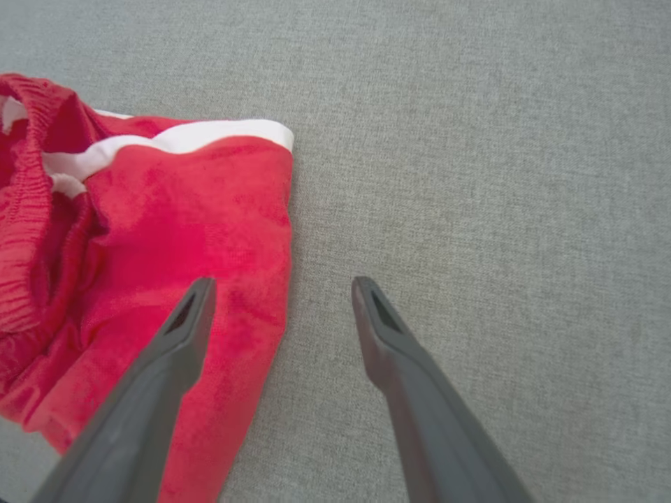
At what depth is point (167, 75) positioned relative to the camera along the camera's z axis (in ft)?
0.62

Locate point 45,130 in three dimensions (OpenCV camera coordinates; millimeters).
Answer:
(-114, -48, 121)

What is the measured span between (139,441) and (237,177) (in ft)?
0.32

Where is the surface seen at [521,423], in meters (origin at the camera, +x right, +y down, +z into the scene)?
(0.067, 0.062, 0.132)

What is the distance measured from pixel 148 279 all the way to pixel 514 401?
0.15 metres

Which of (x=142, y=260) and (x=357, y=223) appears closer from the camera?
(x=142, y=260)

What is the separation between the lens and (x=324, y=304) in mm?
146

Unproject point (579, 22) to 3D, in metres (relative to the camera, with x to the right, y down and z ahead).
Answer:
(0.122, -0.116, 0.181)

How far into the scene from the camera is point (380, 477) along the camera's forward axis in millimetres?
133

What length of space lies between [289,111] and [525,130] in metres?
0.11

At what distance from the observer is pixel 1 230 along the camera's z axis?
0.362ft

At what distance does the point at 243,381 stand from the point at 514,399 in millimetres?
100

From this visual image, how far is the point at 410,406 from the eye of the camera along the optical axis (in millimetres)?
70

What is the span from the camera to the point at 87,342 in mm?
123

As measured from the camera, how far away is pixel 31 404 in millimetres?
106

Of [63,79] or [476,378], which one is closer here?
[476,378]

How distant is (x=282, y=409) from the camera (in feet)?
0.46

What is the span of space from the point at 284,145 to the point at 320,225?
38mm

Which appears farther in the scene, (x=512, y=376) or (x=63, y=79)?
(x=63, y=79)

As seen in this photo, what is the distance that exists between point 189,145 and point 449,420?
125 mm

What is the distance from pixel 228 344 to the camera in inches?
4.88
